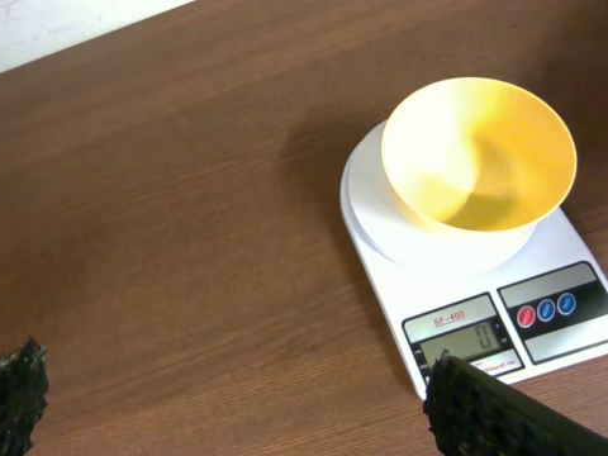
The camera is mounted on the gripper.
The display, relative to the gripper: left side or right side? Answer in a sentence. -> Horizontally, the display is offset from the gripper to the right.
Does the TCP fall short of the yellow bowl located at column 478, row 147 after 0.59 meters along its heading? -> No
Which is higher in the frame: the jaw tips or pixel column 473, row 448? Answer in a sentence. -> The jaw tips are higher in the frame.
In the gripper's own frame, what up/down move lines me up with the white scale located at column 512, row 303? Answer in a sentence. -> For the arm to point straight at the white scale located at column 512, row 303, its up/down shift in the gripper's own frame is 0.105 meters down.
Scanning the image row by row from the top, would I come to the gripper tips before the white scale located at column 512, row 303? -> No.
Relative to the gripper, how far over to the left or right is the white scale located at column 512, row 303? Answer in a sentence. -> In the left-right direction, the white scale is displaced from the claw by 0.194 meters right.
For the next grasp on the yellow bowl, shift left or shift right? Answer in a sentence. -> With respect to the fingers, the yellow bowl is located on the right.
